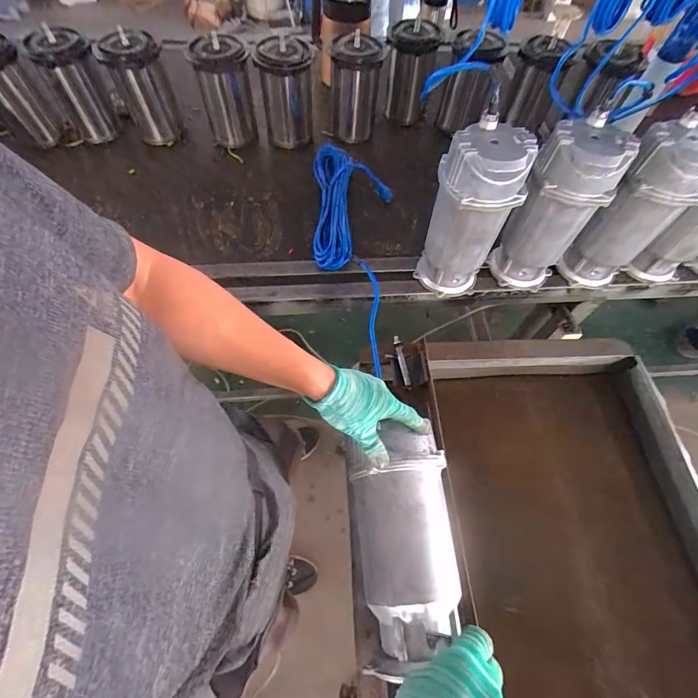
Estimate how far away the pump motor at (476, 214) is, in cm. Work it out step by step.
Endpoints: (508, 125), (431, 291)
Physical span ~ 33.1 cm
Span in the image = sqrt((508 - 431)**2 + (291 - 125)**2) = 183 px
Focal length ~ 370 px
Depth = focal length * physical span / span in the image = 370 * 33.1 / 183 = 66.9 cm
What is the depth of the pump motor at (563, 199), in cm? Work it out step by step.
Endpoints: (606, 112), (509, 287)
Physical span ~ 37.2 cm
Span in the image = sqrt((606 - 509)**2 + (287 - 112)**2) = 200 px
Depth = focal length * physical span / span in the image = 370 * 37.2 / 200 = 68.8 cm
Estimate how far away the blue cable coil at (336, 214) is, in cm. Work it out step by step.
Endpoints: (331, 143), (331, 271)
Physical span ~ 29.1 cm
Span in the image = 271 - 143 = 128 px
Depth = focal length * physical span / span in the image = 370 * 29.1 / 128 = 84.1 cm
